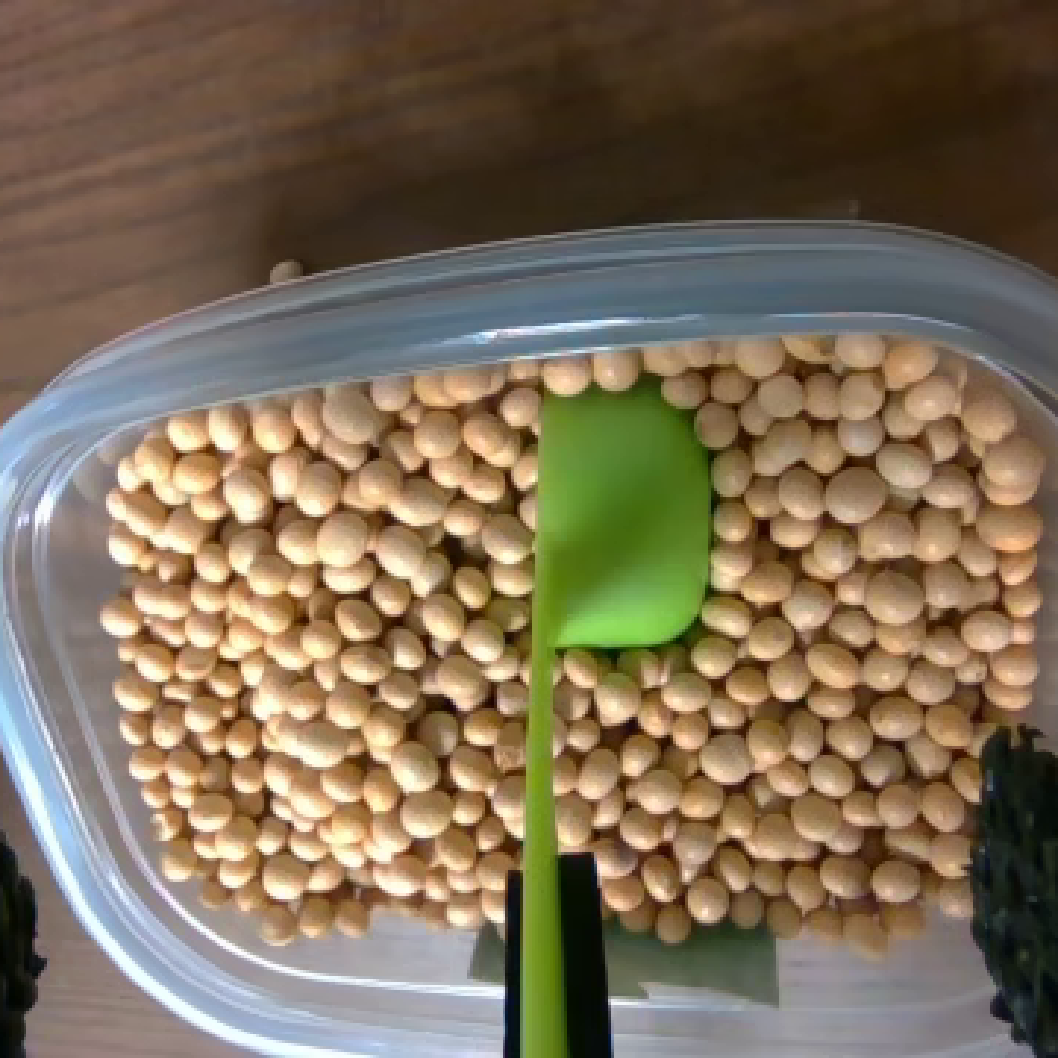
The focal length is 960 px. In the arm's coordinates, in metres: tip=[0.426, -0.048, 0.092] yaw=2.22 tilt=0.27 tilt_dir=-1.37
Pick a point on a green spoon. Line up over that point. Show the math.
Green spoon: at (621, 583)
Where the gripper would land: (549, 656)
Offset right in the image ≈ 0.009 m
Offset up in the image ≈ 0.014 m
Image right, in the arm's axes = (cos(yaw), sin(yaw)) = (cos(2.22), sin(2.22)) = (-0.605, 0.797)
Image up, in the arm's axes = (-sin(yaw), cos(yaw)) = (-0.797, -0.605)
Move = offset right * image right + offset up * image up = 0.009 * (-0.605, 0.797) + 0.014 * (-0.797, -0.605) = (-0.017, -0.001) m
Goal = tip + move = (0.426, -0.048) + (-0.017, -0.001) = (0.409, -0.049) m
Length of the move = sqrt((-0.017)^2 + (-0.001)^2) = 0.017 m
Lined up before the move (within 0.02 m)? 0.017 < 0.02, so yes
